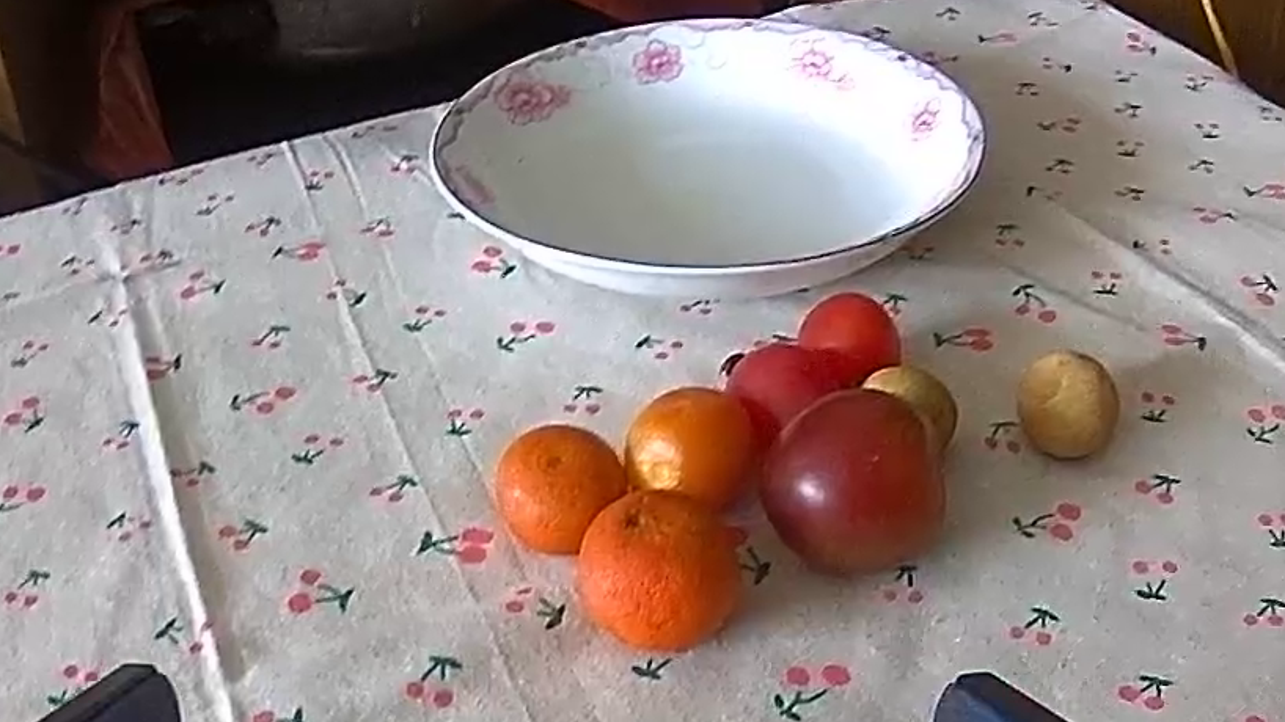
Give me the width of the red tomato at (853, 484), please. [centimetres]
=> 3.9
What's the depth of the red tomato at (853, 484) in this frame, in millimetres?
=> 245
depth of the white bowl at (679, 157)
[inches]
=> 16.3
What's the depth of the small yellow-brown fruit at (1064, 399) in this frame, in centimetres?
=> 27.3
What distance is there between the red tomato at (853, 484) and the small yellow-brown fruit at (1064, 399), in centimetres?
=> 7.2
